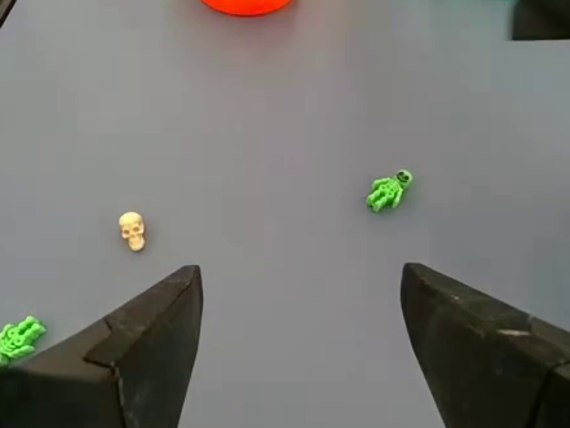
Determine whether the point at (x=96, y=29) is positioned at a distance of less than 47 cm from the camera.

yes

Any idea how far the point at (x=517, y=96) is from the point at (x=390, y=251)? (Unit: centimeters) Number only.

17.4

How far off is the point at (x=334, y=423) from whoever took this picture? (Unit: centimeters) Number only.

21.9

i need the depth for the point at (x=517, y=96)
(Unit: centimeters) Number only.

33.2

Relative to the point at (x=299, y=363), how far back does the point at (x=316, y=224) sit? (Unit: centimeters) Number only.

4.1

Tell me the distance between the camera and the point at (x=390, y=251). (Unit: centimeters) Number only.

26.6

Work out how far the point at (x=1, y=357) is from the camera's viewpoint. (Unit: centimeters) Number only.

21.7

